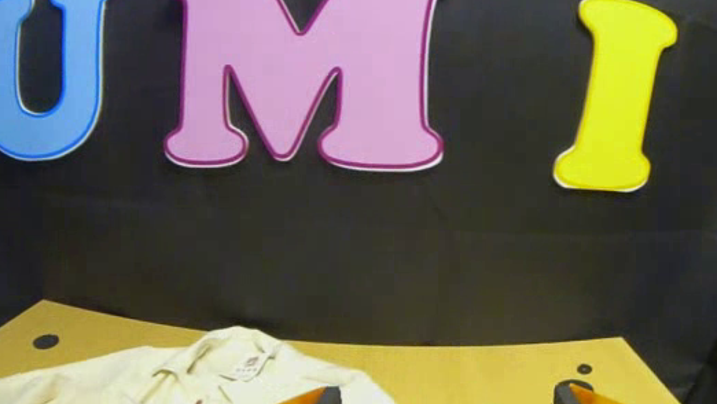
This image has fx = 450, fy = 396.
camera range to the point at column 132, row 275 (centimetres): 66
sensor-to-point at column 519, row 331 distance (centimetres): 65
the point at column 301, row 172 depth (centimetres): 56
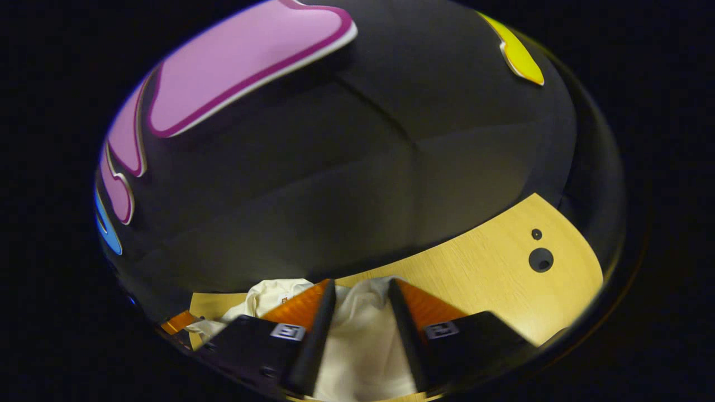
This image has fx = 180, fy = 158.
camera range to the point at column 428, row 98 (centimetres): 11
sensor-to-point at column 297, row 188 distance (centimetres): 14
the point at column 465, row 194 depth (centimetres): 21
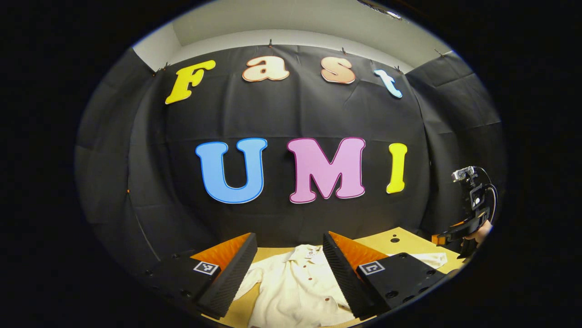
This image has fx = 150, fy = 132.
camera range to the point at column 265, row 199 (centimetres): 62
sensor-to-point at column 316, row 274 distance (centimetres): 40
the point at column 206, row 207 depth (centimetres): 63
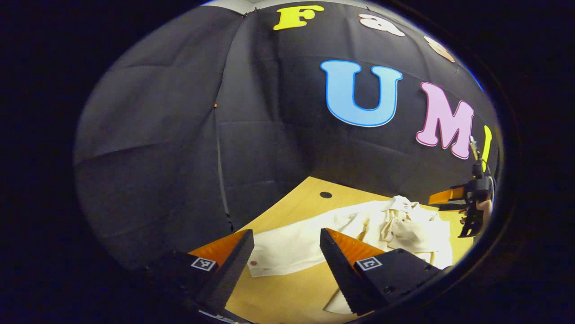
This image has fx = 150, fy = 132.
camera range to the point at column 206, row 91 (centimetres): 48
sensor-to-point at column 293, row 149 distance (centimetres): 72
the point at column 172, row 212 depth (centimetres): 47
